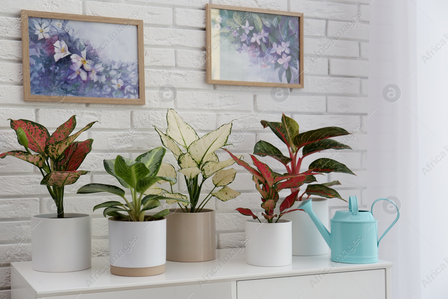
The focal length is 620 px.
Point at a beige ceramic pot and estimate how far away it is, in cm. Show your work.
Pixel: (191, 236)
Edges: (189, 261), (192, 213)
Span in pixels = √((192 - 189)² + (261 - 213)²) = 48 px
Real span ≈ 12.2 cm
Distance = focal length · real span / span in pixels = 620 · 12.2 / 48 = 157.6 cm
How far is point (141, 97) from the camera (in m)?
1.727
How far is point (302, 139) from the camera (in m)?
1.648
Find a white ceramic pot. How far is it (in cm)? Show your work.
Pixel: (137, 247)
Edges: (109, 243), (165, 251)
Span in pixels = √((165 - 109)² + (251 - 243)²) = 57 px
Real span ≈ 13.1 cm
Distance = focal length · real span / span in pixels = 620 · 13.1 / 57 = 142.5 cm
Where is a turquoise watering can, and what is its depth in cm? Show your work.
Pixel: (351, 232)
Edges: (297, 208), (378, 244)
Span in pixels = √((378 - 297)² + (244 - 208)²) = 89 px
Real span ≈ 22.3 cm
Distance = focal length · real span / span in pixels = 620 · 22.3 / 89 = 155.3 cm
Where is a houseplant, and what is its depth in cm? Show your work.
Pixel: (196, 173)
Edges: (193, 261), (194, 130)
Span in pixels = √((194 - 193)² + (261 - 130)²) = 131 px
Real span ≈ 33.2 cm
Distance = focal length · real span / span in pixels = 620 · 33.2 / 131 = 157.1 cm
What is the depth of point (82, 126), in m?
1.685
